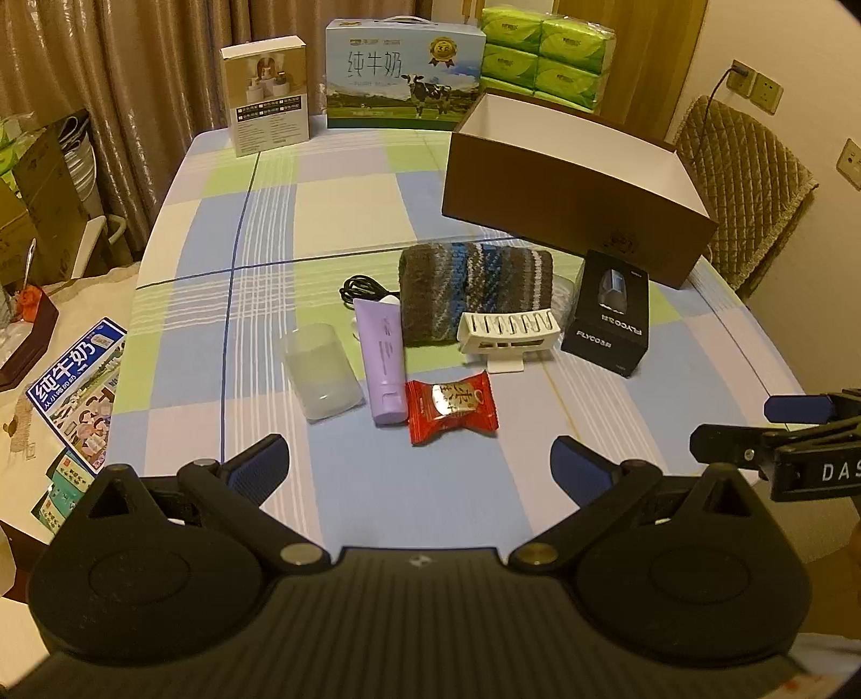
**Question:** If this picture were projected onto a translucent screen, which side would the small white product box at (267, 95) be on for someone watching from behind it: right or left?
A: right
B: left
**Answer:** A

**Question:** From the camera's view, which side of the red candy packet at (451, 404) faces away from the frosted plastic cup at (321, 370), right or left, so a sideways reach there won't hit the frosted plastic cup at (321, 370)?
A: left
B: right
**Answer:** B

